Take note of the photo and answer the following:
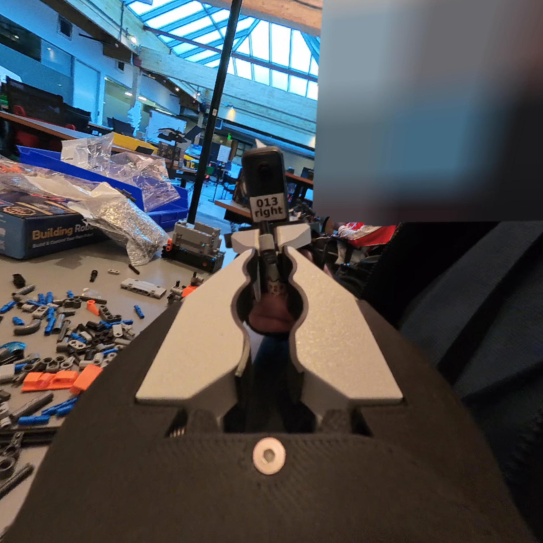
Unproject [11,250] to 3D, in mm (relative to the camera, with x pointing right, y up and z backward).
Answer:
(-339, 27, -338)

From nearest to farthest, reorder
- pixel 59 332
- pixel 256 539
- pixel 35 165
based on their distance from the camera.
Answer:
pixel 256 539 < pixel 59 332 < pixel 35 165

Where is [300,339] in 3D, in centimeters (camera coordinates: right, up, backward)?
(0.9, -2.1, -7.8)

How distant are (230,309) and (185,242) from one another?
0.430m

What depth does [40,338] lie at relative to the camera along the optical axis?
0.787 feet

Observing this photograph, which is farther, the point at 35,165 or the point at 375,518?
the point at 35,165

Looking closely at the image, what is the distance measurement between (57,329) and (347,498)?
30.6 centimetres

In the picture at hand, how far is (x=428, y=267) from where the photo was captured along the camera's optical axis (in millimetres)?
289

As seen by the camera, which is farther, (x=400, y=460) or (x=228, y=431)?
(x=228, y=431)

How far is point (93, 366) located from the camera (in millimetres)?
214

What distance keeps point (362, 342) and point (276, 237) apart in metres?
0.099

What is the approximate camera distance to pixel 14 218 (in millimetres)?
328

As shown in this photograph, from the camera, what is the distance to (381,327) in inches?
3.25

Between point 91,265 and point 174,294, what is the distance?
5.74 inches

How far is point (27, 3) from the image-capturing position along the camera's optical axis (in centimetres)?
498.4

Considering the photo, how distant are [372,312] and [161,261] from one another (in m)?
0.462

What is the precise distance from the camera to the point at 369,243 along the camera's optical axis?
1.909 metres

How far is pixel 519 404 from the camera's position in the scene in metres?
0.170

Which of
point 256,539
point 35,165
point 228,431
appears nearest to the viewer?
point 256,539

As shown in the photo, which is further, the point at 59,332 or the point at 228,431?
the point at 59,332

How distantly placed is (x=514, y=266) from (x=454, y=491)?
0.800 ft

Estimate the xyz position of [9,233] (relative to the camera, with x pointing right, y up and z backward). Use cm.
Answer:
(-33.7, 4.9, -33.3)

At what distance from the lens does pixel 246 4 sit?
337.8 cm
